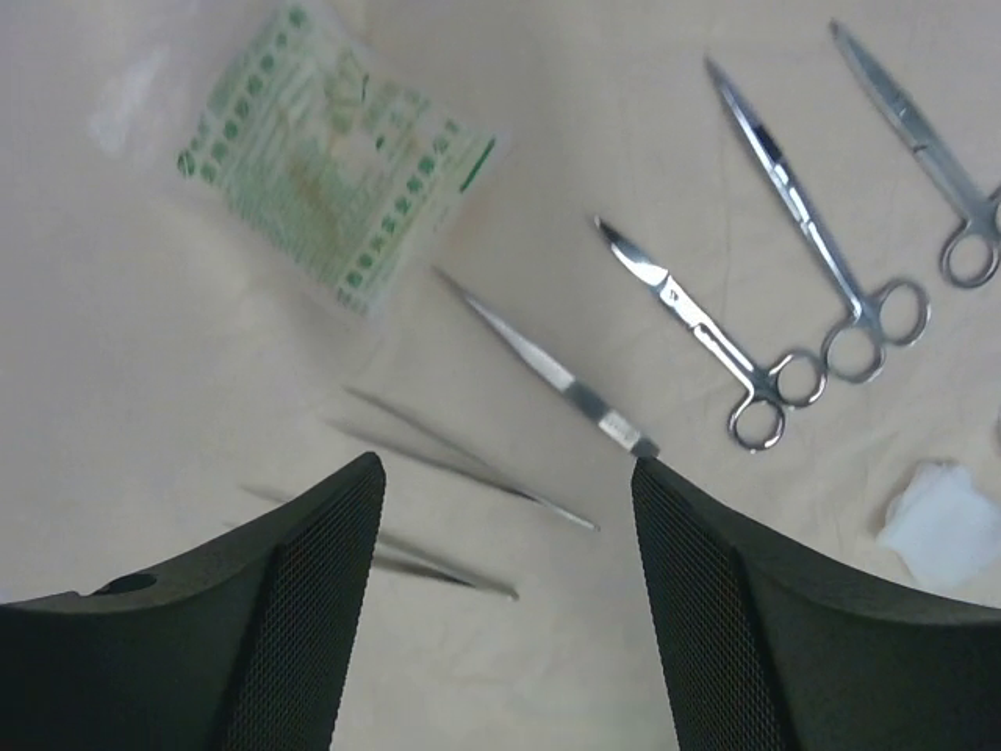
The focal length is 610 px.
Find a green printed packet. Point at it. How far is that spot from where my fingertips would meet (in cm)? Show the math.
Where the fingertips would meet: at (506, 464), depth ≈ 14.9 cm
Green printed packet: at (324, 152), depth ≈ 19.8 cm
Forward = object depth - fingertip depth = 19.8 - 14.9 = 4.9 cm
Right of the fingertips ≈ -6.0 cm
Down from the fingertips ≈ -9.5 cm
Distance = √(forward² + right² + down²) = √(4.9² + (-6.0)² + (-9.5)²) = 12.3 cm
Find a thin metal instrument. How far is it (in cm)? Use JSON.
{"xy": [975, 207], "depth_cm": 26.6}
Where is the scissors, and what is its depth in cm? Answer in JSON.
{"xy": [867, 309], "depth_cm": 27.2}
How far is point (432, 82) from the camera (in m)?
0.220
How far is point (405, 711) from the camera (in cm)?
29.5
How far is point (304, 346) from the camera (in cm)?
24.0
